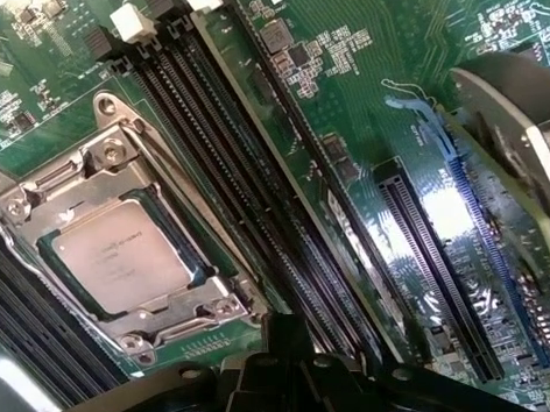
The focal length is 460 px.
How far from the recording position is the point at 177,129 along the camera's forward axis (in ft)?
0.455

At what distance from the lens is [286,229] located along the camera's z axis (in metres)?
0.154

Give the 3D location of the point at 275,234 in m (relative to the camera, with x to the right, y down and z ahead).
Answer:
(0.000, 0.010, 0.156)

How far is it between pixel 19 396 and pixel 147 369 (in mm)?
67

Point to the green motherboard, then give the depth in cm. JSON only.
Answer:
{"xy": [342, 54], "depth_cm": 13.0}

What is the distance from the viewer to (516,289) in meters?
0.146

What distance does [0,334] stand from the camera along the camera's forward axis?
19.7cm

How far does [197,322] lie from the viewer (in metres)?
0.177

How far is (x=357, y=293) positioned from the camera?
6.51 inches

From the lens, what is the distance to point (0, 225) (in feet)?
0.543

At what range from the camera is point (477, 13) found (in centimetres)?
12.1

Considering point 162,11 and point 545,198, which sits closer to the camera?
point 545,198

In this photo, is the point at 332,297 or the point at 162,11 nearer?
the point at 162,11

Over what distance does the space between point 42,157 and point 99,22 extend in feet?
0.176

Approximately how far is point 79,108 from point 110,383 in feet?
0.419

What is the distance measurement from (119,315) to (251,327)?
5.2 cm

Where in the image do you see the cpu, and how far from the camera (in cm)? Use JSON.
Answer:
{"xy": [117, 258], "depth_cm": 16.2}

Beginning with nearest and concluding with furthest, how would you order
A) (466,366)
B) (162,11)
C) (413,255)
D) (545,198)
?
(545,198), (162,11), (413,255), (466,366)

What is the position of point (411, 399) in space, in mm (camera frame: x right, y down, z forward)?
(27, 39, 95)
